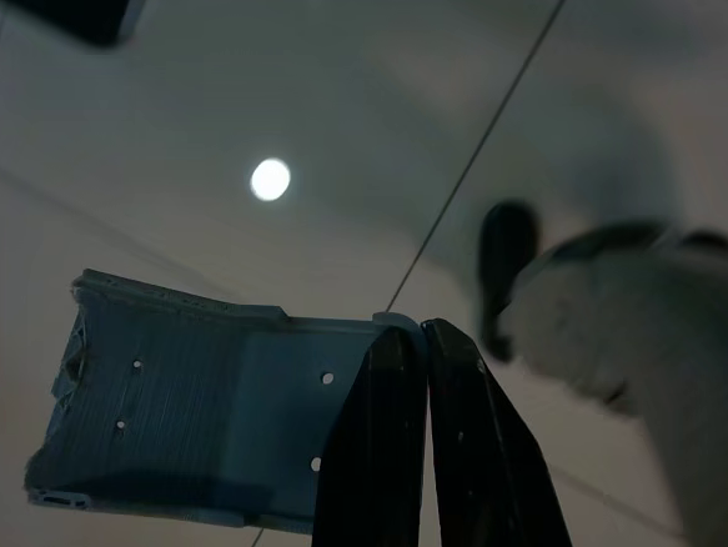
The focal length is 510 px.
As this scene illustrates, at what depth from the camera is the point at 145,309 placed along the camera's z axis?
5.34 inches

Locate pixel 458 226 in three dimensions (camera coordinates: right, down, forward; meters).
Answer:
(0.116, -0.058, 0.614)

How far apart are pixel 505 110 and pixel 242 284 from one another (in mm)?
381

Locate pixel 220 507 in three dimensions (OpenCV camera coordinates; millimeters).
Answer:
(-32, 53, 116)

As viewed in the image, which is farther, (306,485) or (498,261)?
(498,261)

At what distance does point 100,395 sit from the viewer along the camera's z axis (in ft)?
0.417

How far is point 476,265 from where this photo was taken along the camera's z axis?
62.1 cm

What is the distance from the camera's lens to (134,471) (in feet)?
0.396

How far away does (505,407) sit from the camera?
0.080m

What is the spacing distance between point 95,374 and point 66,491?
0.090 feet

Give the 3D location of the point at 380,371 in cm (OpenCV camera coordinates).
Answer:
(0.3, 1.7, 8.8)

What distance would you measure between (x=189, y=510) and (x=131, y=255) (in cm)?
61.3

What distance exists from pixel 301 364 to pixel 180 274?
1.890 feet

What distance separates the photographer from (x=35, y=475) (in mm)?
121

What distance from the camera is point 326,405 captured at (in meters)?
0.121

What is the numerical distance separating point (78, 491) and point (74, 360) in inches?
1.23

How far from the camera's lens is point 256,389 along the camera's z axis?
0.413ft

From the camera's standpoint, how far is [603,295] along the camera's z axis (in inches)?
7.53

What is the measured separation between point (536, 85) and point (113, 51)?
506 mm

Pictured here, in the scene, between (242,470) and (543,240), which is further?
(543,240)
